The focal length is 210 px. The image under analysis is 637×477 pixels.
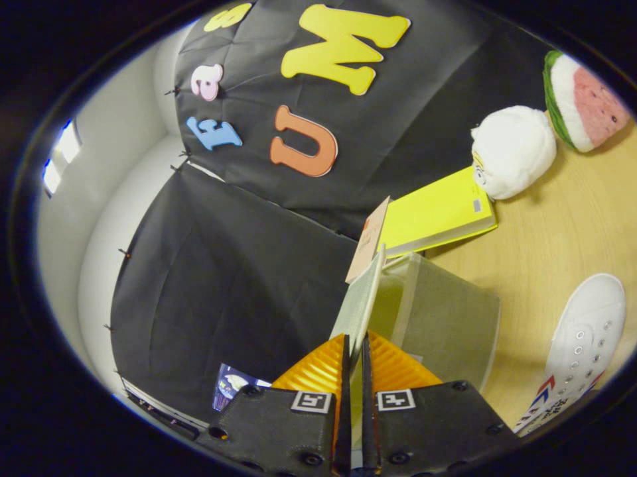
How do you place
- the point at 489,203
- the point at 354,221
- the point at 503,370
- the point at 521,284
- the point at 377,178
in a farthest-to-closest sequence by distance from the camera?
the point at 354,221 > the point at 377,178 > the point at 489,203 > the point at 521,284 > the point at 503,370

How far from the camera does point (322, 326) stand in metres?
1.015

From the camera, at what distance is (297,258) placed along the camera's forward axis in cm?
105.8

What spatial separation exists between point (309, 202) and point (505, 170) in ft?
2.834

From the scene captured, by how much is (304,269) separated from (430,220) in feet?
2.507

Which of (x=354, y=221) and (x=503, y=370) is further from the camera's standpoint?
(x=354, y=221)

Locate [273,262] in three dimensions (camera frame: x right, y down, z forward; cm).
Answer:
(-23.1, 13.3, 105.2)

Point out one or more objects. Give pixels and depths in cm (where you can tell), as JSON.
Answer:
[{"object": "wooden table", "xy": [563, 232]}, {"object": "storage box", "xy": [450, 318], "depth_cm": 16.2}]

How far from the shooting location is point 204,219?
3.481 feet

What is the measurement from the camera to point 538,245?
0.550 feet

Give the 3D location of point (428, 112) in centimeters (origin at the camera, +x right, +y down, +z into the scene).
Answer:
(28.9, -42.1, 44.5)

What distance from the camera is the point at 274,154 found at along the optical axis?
2.803 feet

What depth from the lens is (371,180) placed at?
0.758m

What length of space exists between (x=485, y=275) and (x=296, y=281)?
891 millimetres

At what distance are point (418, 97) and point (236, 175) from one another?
966mm

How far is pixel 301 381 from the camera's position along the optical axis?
7.9 centimetres

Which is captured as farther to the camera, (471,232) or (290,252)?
(290,252)

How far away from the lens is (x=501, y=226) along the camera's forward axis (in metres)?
0.251
